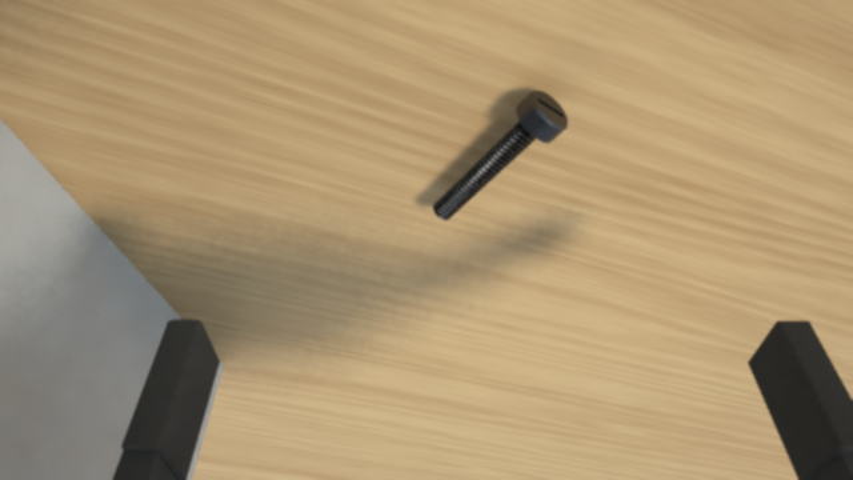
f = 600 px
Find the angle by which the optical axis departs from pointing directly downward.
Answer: roughly 50 degrees
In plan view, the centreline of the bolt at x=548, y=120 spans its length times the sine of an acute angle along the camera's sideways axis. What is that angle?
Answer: roughly 33 degrees
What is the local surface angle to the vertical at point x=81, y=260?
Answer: roughly 0 degrees
